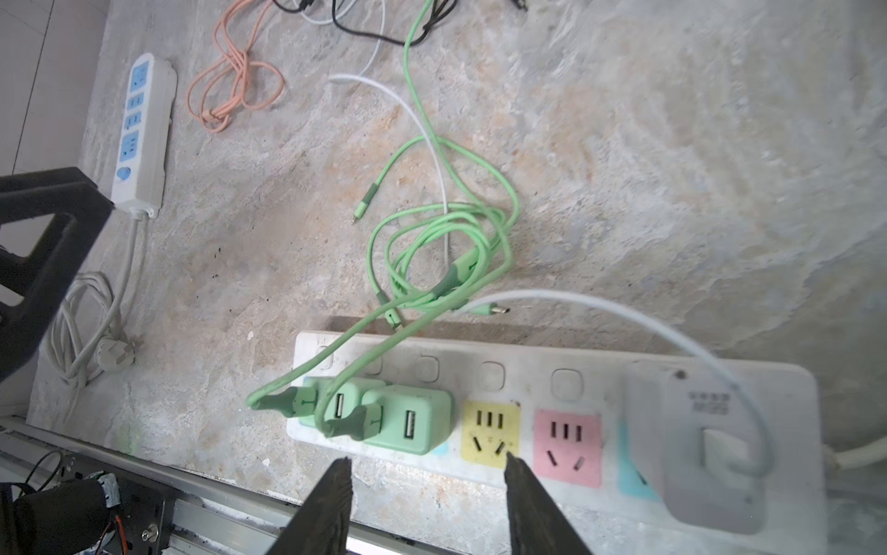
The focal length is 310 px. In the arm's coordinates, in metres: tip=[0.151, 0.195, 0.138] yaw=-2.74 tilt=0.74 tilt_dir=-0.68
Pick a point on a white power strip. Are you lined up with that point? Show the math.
White power strip: pixel (490, 375)
Going straight down, the gripper lands at: (489, 416)
Gap right in the picture ≈ 0.001 m
Gap up in the picture ≈ 0.022 m
Picture right, in the arm's axes = (cos(yaw), sin(yaw)) = (cos(-2.74), sin(-2.74)) = (-0.920, -0.391)
Picture up, in the arm's axes = (-sin(yaw), cos(yaw)) = (0.391, -0.920)
Move = gap right × picture right + gap up × picture up = 0.001 × (-0.920, -0.391) + 0.022 × (0.391, -0.920) = (0.008, -0.021) m
Goal = tip + move = (0.151, 0.195) + (0.008, -0.021) = (0.159, 0.174) m
Distance to move = √(0.008² + (-0.021)²) = 0.022 m
Lined up (within 0.02 m)? 0.022 ≥ 0.02, so no
